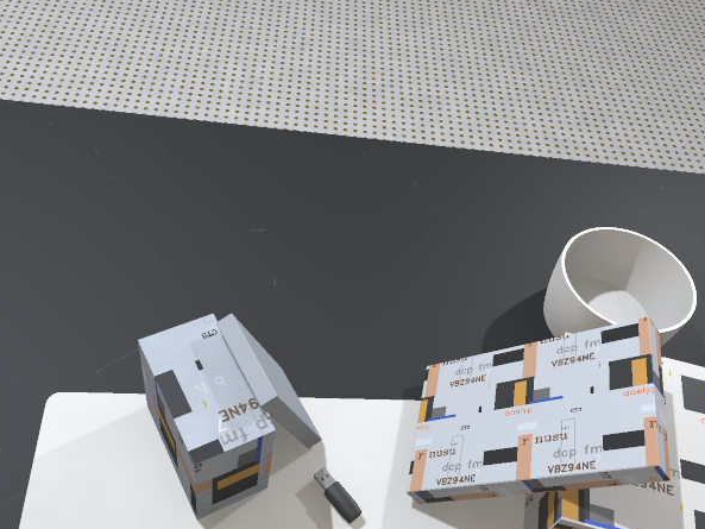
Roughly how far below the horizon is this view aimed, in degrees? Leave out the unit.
49
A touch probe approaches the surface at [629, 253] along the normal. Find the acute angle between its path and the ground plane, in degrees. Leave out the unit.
4
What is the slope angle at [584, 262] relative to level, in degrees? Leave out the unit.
82
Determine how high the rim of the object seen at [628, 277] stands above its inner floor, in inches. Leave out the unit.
2
